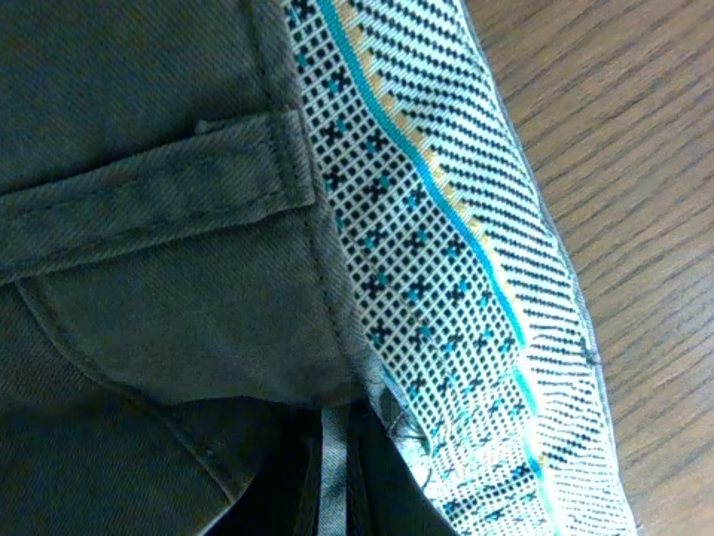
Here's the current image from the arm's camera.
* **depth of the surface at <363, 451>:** 3.1 in
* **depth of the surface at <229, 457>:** 3.5 in
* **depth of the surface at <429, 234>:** 3.3 in
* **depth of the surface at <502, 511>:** 4.5 in
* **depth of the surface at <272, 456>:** 2.9 in
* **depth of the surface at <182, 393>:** 3.3 in
